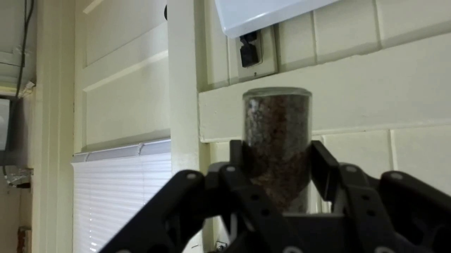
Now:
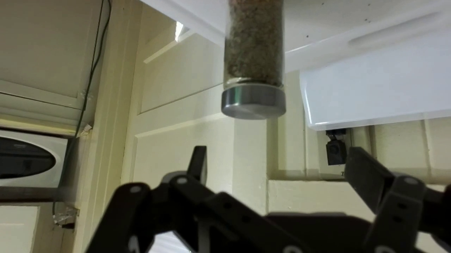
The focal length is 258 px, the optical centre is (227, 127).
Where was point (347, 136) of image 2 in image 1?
[258, 40]
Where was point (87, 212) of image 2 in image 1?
[42, 171]
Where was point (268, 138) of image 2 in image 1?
[197, 56]
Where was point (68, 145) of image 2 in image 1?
[11, 106]
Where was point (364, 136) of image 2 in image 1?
[270, 38]
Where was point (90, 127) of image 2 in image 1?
[33, 84]
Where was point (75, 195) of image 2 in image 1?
[26, 155]
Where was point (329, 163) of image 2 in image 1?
[243, 65]
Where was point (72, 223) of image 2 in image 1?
[28, 183]
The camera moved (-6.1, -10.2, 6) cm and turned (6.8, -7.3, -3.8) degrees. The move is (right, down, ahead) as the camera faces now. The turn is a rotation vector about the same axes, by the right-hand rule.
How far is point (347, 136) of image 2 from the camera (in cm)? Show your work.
In image 1: (258, 40)
Lens distortion: small
With the camera's turn undone = (258, 40) rotated by (-6.8, 7.3, 3.8) degrees = (295, 75)
Disparity in y = 75 - 136 = -61 px
Pixels from centre = 75 - 127 = -52 px
Depth = (focal length × move down - pixels from centre × move ahead) / disparity = (258 × (-10.2) - (-52) × 6) / (-61) = (-2631.6 - (-312)) / (-61) = -2319.6 / (-61) = 38.0 cm
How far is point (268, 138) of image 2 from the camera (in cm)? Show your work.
In image 1: (197, 56)
Lens distortion: small
With the camera's turn undone = (197, 56) rotated by (-6.8, 7.3, 3.8) degrees = (234, 88)
Disparity in y = 88 - 138 = -50 px
Pixels from centre = 88 - 127 = -39 px
Depth = (focal length × move down - pixels from centre × move ahead) / disparity = (258 × (-10.2) - (-39) × 6) / (-50) = (-2631.6 - (-234)) / (-50) = -2397.6 / (-50) = 48.0 cm
